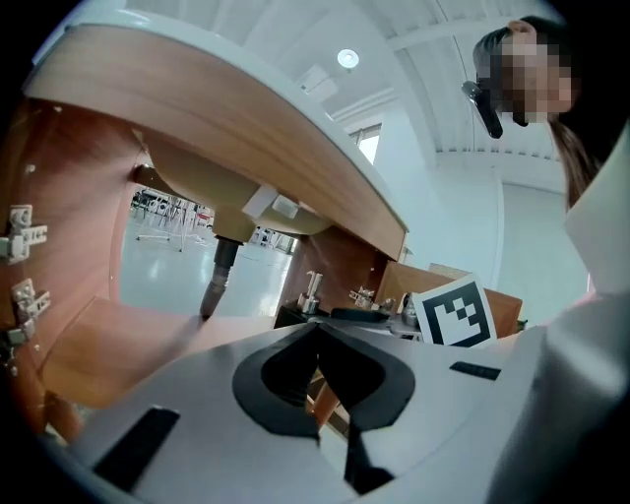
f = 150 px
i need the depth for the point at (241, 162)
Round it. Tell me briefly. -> The point at (241, 162) appears at a camera distance of 3 in.
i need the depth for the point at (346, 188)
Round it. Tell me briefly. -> The point at (346, 188) appears at a camera distance of 6 in.
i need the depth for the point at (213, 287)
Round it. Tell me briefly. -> The point at (213, 287) appears at a camera distance of 9 in.
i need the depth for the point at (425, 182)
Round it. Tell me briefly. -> The point at (425, 182) appears at a camera distance of 80 in.
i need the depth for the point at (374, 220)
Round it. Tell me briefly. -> The point at (374, 220) appears at a camera distance of 8 in.
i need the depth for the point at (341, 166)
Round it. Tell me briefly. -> The point at (341, 166) appears at a camera distance of 6 in.
